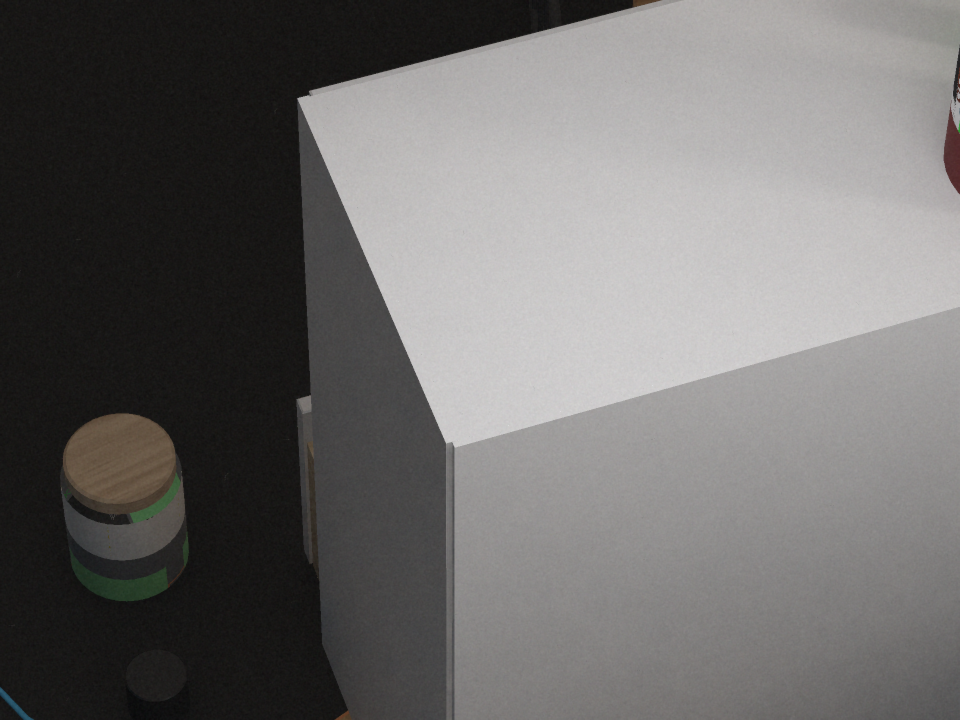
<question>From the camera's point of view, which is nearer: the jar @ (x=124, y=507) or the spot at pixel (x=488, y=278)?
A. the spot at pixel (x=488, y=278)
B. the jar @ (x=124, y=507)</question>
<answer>A.</answer>
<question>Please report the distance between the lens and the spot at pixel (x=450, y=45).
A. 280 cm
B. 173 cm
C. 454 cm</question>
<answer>A.</answer>
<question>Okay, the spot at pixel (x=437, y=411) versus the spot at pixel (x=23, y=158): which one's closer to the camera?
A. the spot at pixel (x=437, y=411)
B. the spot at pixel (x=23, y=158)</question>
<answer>A.</answer>
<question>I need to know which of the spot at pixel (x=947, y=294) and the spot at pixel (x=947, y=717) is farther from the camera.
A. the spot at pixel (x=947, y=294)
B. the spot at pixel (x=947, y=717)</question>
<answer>B.</answer>
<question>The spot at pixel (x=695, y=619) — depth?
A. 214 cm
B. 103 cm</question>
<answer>A.</answer>
